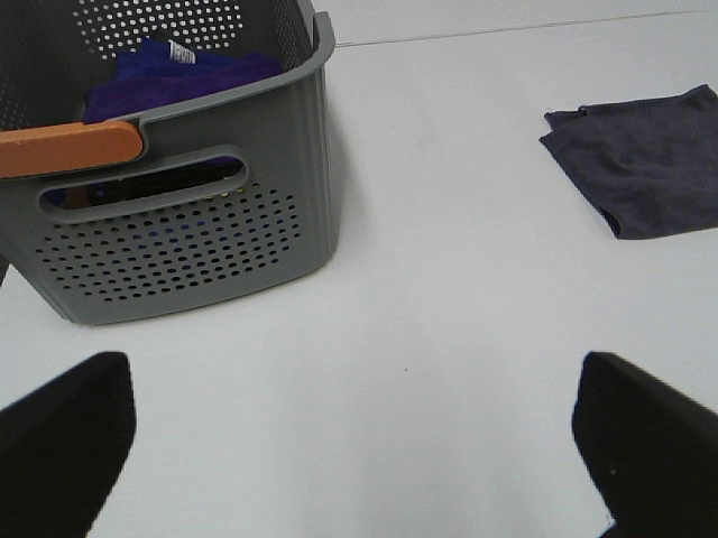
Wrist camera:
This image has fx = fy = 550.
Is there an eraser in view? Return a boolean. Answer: False
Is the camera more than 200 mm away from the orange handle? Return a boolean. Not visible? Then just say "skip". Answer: True.
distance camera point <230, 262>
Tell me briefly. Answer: About 375 mm.
